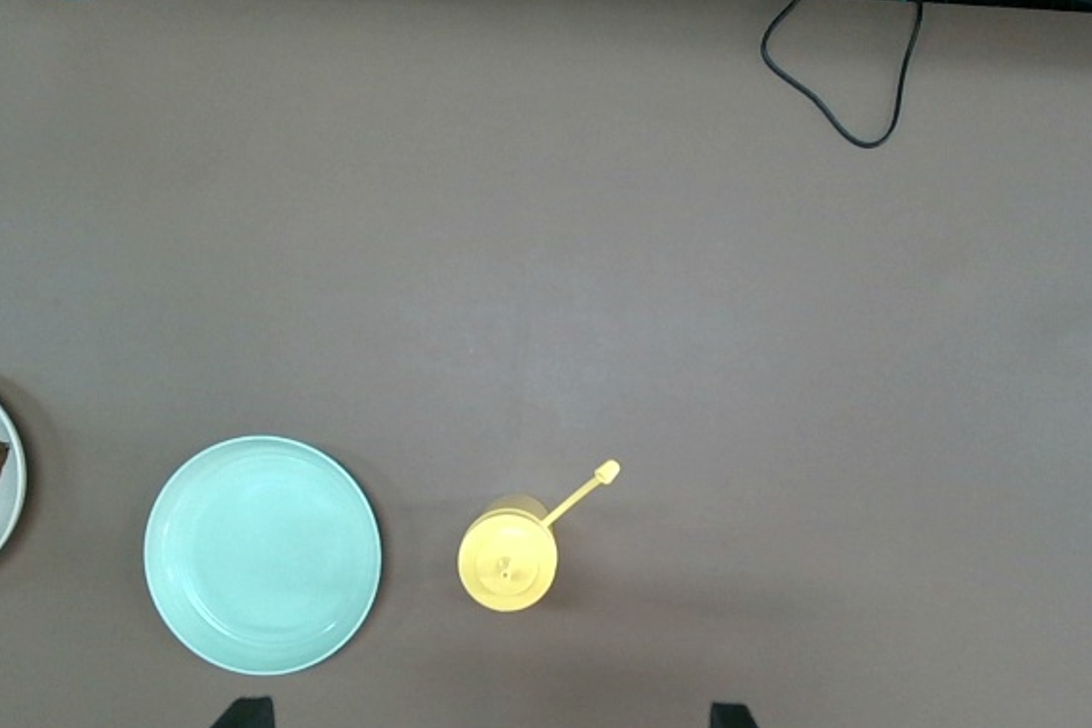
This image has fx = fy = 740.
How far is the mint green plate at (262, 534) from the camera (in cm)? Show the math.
Real span ~ 19.7 cm
Edges: (262, 437), (262, 673)
Span in pixels = 673 - 437 = 236 px
Depth = focal length * real span / span in pixels = 740 * 19.7 / 236 = 61.8 cm
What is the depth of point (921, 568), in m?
0.62
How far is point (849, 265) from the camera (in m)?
0.61
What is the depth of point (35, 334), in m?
0.63
